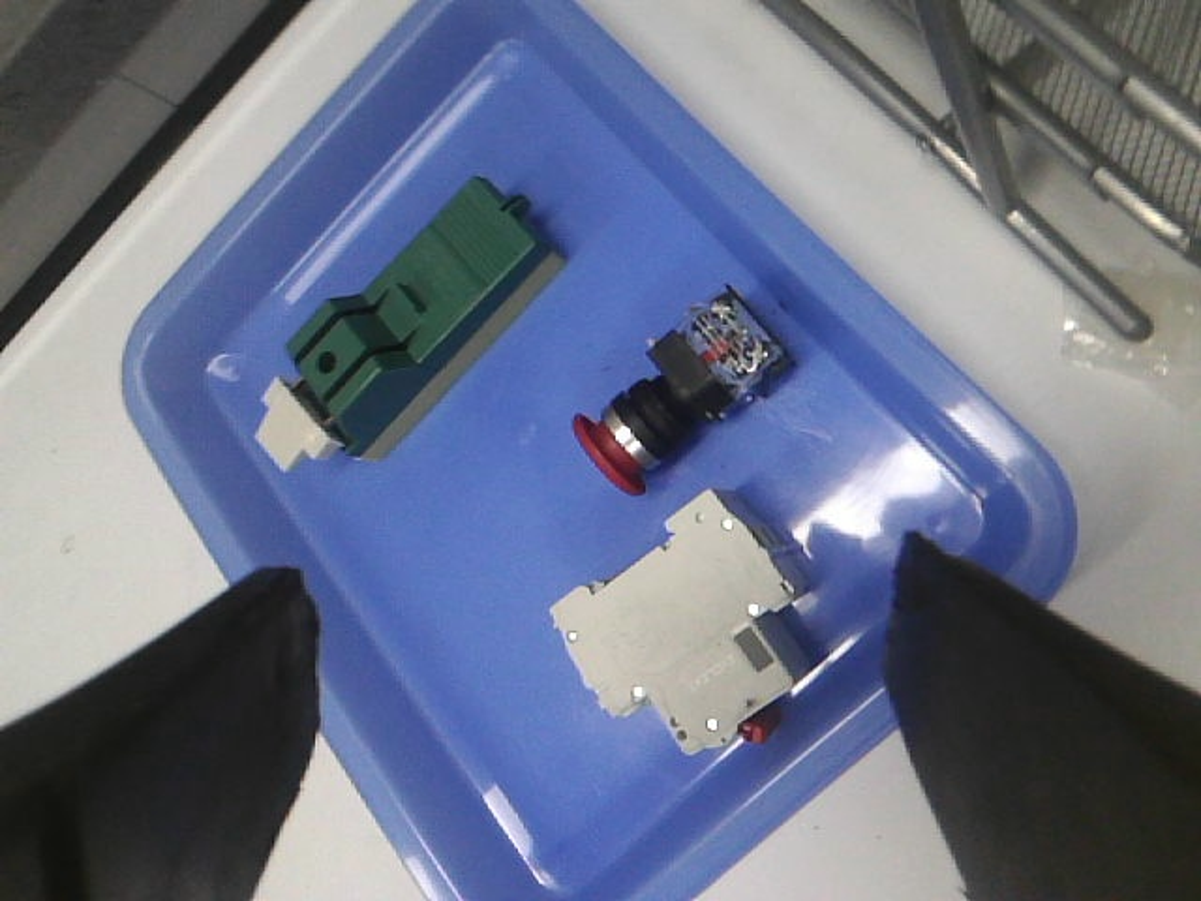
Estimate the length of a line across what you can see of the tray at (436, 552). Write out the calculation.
Actual size ≈ 32.8 cm
Edges: (241, 203), (839, 770)
Size in the image = sqrt((839 - 241)^2 + (770 - 203)^2) = 824 px
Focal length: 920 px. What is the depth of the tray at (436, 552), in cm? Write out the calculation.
Depth = focal length * actual size / size in the image = 920 * 32.8 / 824 = 36.6 cm
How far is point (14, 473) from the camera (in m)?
0.49
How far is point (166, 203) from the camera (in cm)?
46.7
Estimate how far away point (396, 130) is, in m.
0.41
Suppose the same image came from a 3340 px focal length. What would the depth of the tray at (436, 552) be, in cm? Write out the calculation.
Depth = focal length * actual size / size in the image = 3340 * 32.8 / 824 = 133.0 cm
